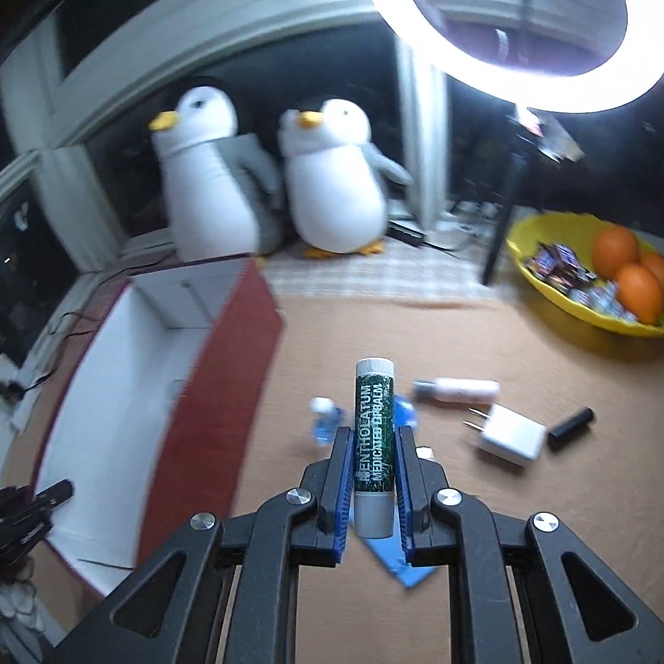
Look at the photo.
[INFO] the green lip balm tube near (373, 372) real width (centimeters): 1.4
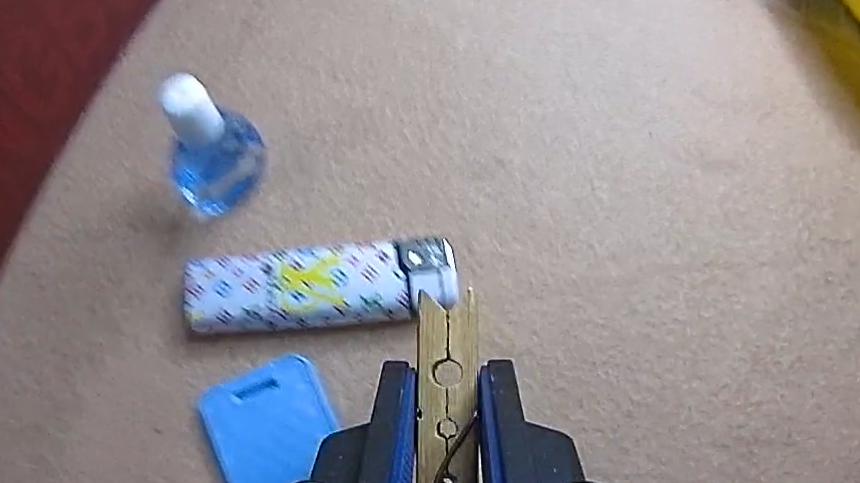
[INFO] the patterned lighter near (351, 282) real width (centimeters): 2.3
